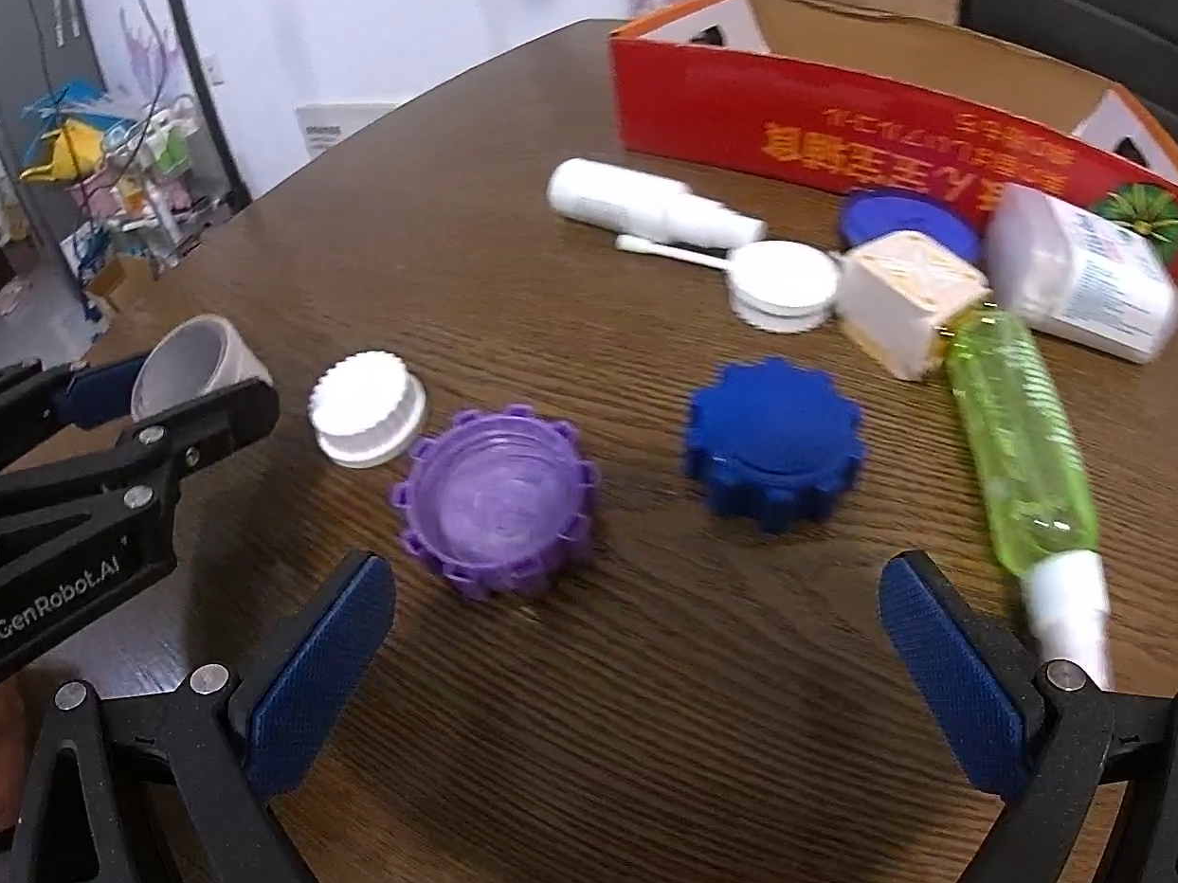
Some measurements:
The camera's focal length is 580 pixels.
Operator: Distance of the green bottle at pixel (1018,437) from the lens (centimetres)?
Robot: 14.0 cm
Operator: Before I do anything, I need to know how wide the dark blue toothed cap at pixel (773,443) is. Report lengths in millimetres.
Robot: 51 mm
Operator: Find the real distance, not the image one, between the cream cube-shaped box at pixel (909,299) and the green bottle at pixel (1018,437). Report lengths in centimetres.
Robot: 5.6 cm
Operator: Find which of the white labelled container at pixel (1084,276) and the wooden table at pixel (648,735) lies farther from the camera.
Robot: The white labelled container
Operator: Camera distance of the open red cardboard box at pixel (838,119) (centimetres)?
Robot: 24.4 cm
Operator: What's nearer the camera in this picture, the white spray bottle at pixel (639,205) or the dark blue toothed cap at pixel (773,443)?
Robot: The dark blue toothed cap
